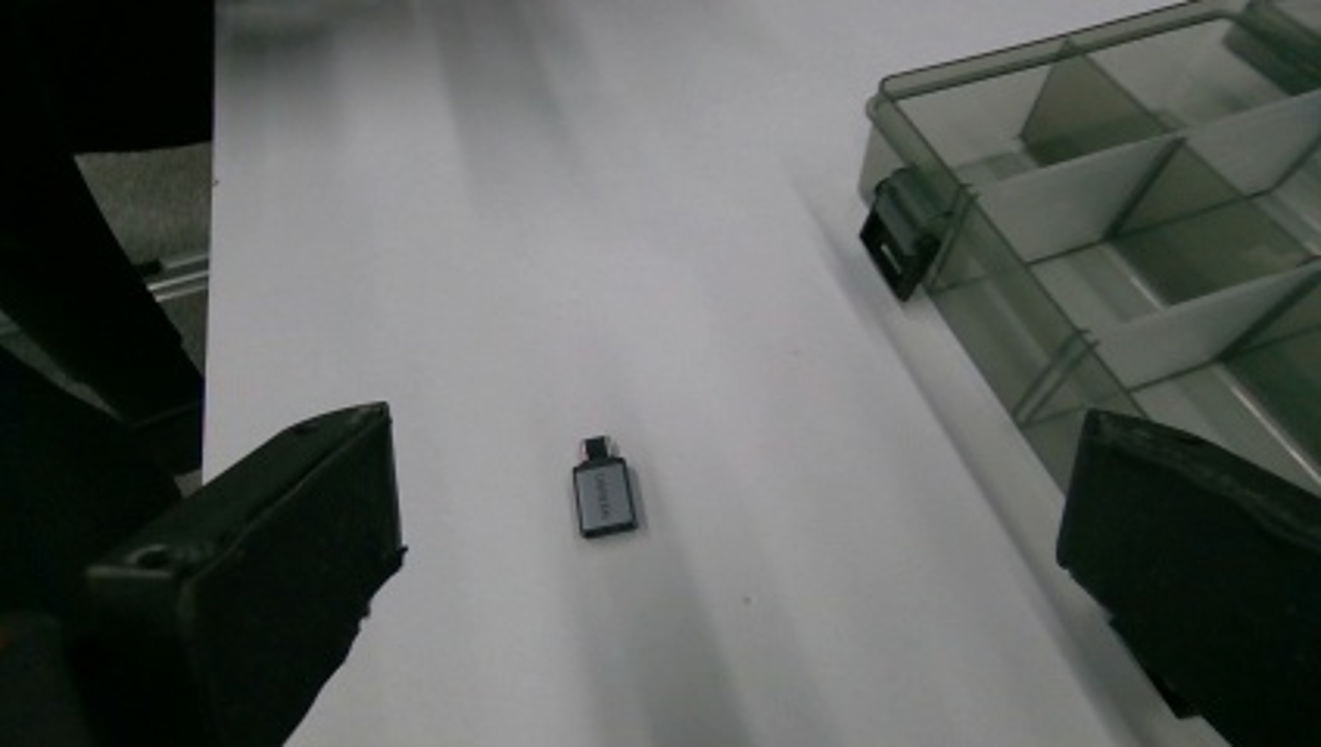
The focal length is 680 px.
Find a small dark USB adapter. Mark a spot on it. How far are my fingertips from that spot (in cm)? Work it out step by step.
Where the fingertips would meet: at (713, 412), depth: about 11.2 cm
Small dark USB adapter: at (602, 490), depth: about 17.4 cm
Forward = object depth - fingertip depth = 17.4 - 11.2 = 6.2 cm
Right of the fingertips: about -2.3 cm
Down from the fingertips: about 2.4 cm
Total distance = sqrt(forward^2 + right^2 + down^2) = sqrt(6.2^2 + (-2.3)^2 + 2.4^2) = 7.0 cm
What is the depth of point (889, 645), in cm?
15.6
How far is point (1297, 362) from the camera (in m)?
0.168
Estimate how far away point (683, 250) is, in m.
0.224
